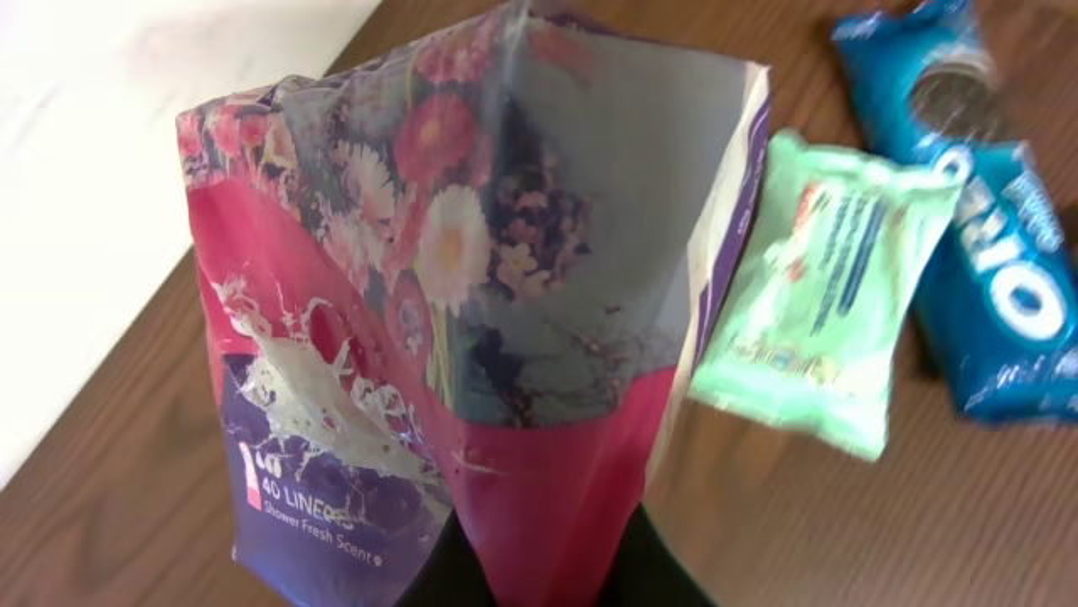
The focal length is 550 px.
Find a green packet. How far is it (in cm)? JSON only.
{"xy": [854, 211], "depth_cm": 23.4}
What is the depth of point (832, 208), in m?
0.24
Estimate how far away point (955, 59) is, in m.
0.24
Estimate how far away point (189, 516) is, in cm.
31.1
